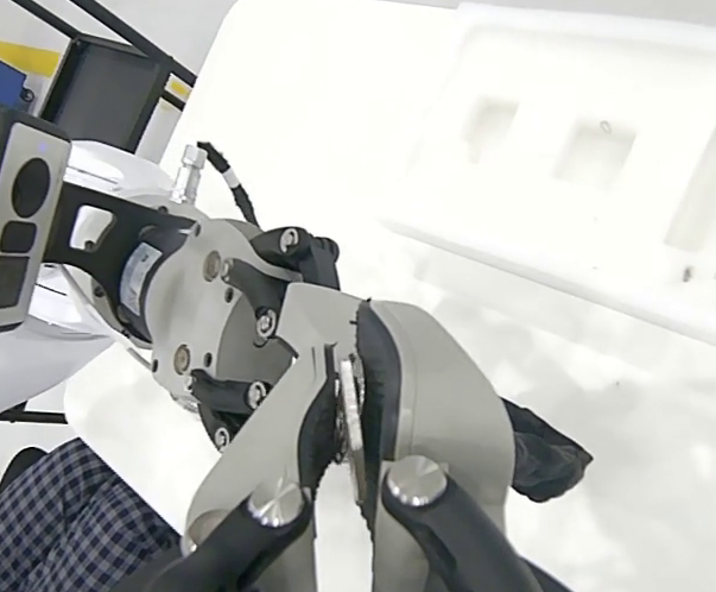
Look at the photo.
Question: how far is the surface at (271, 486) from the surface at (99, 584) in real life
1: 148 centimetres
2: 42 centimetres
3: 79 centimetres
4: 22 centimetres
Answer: 3

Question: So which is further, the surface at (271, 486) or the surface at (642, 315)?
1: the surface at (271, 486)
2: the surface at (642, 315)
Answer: 2

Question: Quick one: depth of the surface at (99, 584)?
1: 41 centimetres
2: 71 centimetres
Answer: 2

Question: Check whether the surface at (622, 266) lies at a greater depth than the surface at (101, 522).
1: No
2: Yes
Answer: 1

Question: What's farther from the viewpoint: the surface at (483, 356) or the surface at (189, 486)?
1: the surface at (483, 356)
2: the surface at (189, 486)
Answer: 2

